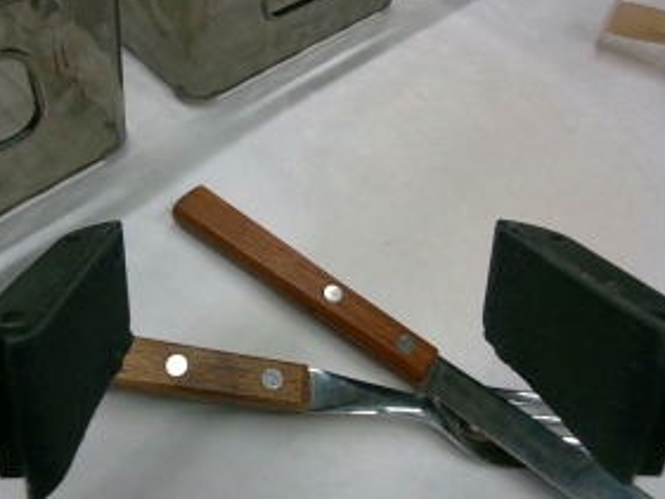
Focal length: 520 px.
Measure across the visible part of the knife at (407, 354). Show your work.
Actual size ≈ 1.3 cm
Opposite edges: (395, 372), (420, 337)
Size in the image = sqrt((420 - 395)^2 + (372 - 337)^2) = 43 px
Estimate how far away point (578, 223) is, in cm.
21.6
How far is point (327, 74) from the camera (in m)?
0.247
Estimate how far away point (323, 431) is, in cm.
15.0
